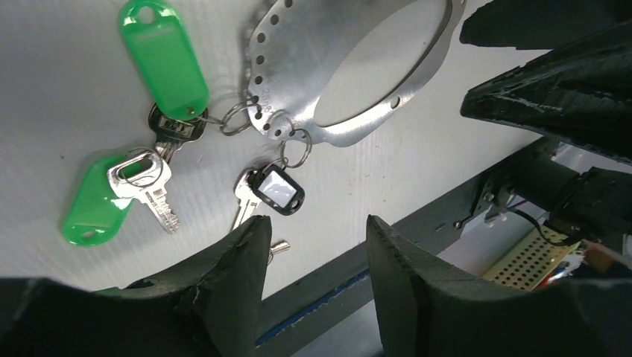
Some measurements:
> Which side of the black-tagged key at (x=277, y=189), right or left as the camera sees it, would you poke so that it slides closer to the green-capped key at (x=152, y=29)?
Right
> Which way should the green-capped key at (x=152, y=29) be pushed to move it toward the nearest side edge of the photo, right or left?
Left
> Rotate this image 180 degrees: would the green-capped key at (x=152, y=29) then appear higher than the black-tagged key at (x=277, y=189)?
No
> Would the green-capped key at (x=152, y=29) need a longer hook than the black-tagged key at (x=277, y=189) to pull it in to the camera?
No
> Which would a lidar pulse from the camera bounce back from sooner: the black-tagged key at (x=277, y=189) or the green-capped key at (x=152, y=29)?
The green-capped key
